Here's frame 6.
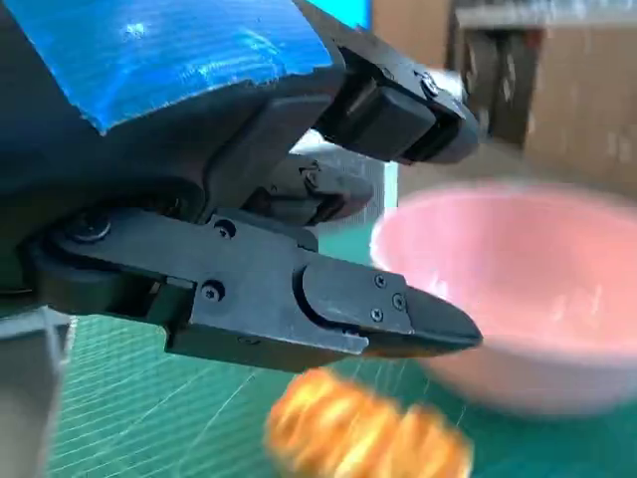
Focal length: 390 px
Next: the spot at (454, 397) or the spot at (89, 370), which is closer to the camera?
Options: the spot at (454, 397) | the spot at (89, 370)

the spot at (454, 397)

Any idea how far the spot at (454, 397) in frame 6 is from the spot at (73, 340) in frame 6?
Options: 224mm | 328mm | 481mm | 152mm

328mm

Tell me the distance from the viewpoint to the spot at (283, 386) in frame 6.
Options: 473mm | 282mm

282mm

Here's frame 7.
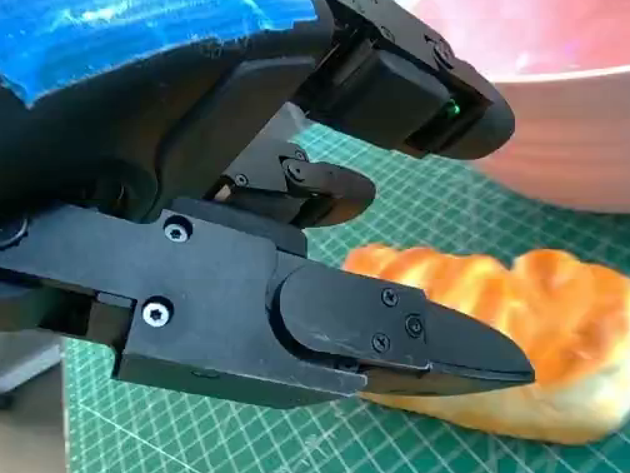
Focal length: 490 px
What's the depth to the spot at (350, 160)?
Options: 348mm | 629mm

348mm

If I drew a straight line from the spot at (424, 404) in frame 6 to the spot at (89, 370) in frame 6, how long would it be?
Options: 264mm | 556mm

264mm

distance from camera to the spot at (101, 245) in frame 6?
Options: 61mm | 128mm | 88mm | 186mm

61mm

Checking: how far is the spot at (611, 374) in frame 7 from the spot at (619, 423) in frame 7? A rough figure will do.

18mm.

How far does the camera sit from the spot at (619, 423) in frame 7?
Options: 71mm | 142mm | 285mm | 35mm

142mm

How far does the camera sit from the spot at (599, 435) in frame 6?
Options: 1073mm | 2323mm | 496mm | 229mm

229mm

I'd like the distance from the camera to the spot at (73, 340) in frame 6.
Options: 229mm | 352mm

352mm

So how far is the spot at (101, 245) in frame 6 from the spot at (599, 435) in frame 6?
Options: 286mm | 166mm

286mm

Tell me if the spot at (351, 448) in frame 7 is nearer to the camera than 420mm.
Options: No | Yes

Yes

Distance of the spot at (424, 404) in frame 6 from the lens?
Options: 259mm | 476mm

259mm

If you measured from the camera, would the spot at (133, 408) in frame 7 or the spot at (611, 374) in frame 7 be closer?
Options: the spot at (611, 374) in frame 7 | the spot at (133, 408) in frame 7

the spot at (611, 374) in frame 7

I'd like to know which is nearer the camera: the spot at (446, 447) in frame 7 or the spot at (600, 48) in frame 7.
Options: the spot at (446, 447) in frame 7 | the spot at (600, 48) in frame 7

the spot at (446, 447) in frame 7

